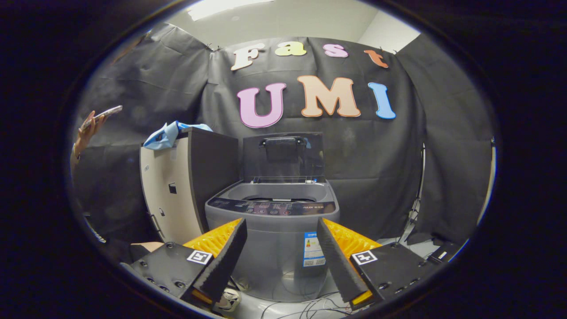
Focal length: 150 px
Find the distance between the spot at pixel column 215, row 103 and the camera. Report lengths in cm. Somewhere near 74.9 cm.
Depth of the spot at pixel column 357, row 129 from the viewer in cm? Roughly 68.2 cm from the viewpoint.
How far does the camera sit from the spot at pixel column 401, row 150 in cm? 65.9 cm or so.
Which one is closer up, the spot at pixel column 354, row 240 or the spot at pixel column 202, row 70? It's the spot at pixel column 354, row 240.
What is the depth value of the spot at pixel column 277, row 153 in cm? Roughly 73.3 cm.
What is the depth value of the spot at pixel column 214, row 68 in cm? Looks like 69.0 cm.
